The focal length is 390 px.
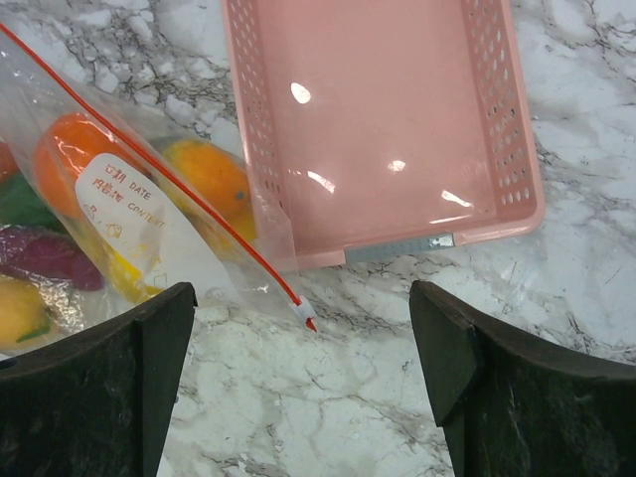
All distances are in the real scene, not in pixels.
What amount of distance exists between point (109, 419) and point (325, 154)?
321 mm

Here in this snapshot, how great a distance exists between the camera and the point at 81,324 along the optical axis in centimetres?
40.9

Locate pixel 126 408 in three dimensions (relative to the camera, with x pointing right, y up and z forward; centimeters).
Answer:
(-4.7, -4.1, 9.4)

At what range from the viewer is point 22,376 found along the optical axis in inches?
2.59

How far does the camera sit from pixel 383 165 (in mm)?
369

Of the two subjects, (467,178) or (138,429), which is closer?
(138,429)

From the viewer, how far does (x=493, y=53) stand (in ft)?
0.995

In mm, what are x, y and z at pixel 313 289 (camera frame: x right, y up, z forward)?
(-6, -48, 383)

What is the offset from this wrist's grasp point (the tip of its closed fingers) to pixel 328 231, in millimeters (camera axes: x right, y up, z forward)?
(15, 27, 229)

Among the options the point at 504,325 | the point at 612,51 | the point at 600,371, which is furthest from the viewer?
the point at 612,51

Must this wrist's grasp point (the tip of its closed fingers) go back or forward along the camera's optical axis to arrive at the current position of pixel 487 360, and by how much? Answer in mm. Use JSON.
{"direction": "back", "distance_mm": 64}

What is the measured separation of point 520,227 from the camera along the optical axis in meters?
0.272

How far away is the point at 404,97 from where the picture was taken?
0.366 m

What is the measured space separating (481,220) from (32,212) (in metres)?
0.414

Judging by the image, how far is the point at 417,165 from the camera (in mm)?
364

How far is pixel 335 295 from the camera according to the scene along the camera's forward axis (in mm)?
379

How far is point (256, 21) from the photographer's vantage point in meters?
0.385

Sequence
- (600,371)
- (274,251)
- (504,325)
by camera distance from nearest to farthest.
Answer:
(600,371) < (504,325) < (274,251)

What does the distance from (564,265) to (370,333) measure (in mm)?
185

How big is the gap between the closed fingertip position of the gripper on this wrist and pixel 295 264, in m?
0.152

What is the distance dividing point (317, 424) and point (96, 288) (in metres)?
0.268

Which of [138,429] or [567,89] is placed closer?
[138,429]

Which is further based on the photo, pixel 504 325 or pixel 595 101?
pixel 595 101

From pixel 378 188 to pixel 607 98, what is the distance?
8.43 inches

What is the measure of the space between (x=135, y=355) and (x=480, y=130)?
346mm

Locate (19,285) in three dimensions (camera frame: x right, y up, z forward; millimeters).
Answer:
(-282, -43, 363)

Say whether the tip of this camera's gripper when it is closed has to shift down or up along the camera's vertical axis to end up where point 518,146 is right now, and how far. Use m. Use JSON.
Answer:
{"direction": "up", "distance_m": 0.087}
